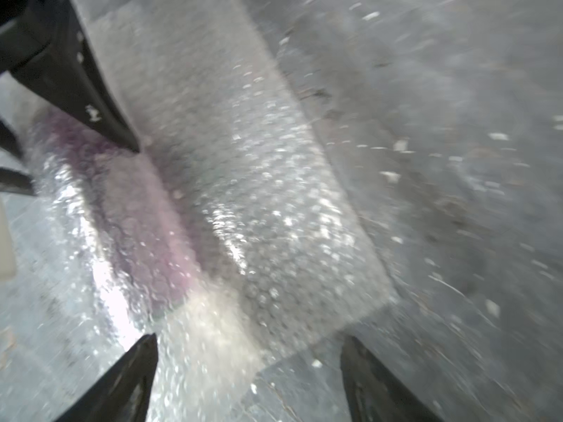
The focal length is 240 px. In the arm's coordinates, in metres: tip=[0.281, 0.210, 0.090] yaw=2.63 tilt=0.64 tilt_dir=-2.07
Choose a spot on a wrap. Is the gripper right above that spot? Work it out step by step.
Wrap: at (256, 201)
Spot straight below the gripper: (256, 305)
Gap right in the image ≈ -0.001 m
Gap up in the image ≈ 0.074 m
Image right, in the arm's axes = (cos(yaw), sin(yaw)) = (cos(2.63), sin(2.63)) = (-0.872, 0.490)
Image up, in the arm's axes = (-sin(yaw), cos(yaw)) = (-0.490, -0.872)
Move = gap right · image right + gap up · image up = -0.001 · (-0.872, 0.490) + 0.074 · (-0.490, -0.872) = (-0.035, -0.065) m
New position = tip + move = (0.281, 0.210) + (-0.035, -0.065) = (0.246, 0.145) m
Length of the move = √((-0.035)² + (-0.065)²) = 0.074 m
Lined up (within 0.02 m)? 0.074 ≥ 0.02, so no
